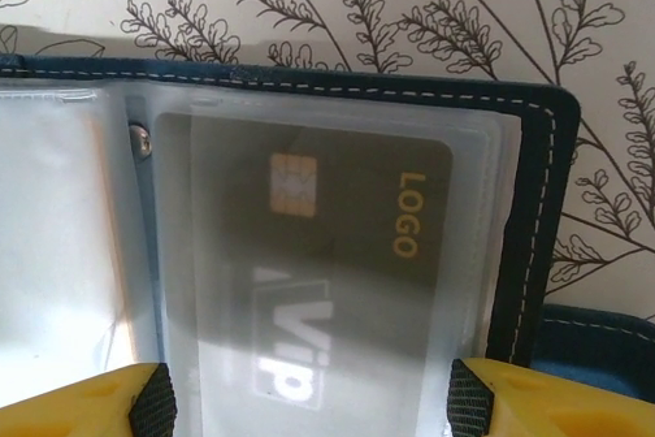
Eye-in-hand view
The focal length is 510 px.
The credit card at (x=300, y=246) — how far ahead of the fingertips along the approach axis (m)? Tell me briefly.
About 0.01 metres.
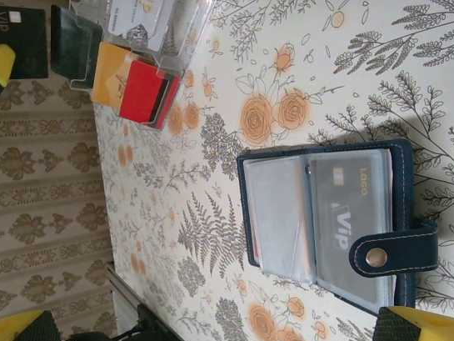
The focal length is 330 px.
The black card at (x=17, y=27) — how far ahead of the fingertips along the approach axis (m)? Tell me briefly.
About 0.30 metres.
